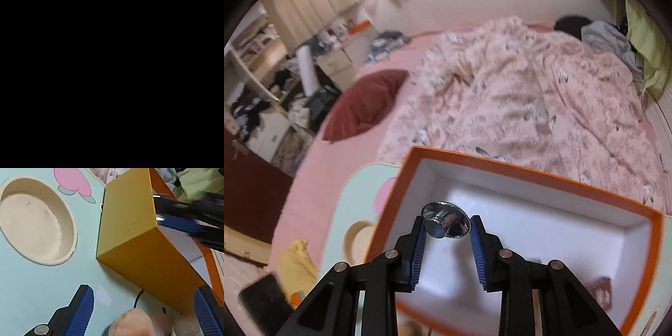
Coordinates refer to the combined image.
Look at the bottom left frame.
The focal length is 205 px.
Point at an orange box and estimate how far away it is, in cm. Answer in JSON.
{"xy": [130, 217], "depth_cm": 19.4}
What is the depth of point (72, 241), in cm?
17.2
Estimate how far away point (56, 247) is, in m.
0.15
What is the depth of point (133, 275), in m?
0.21
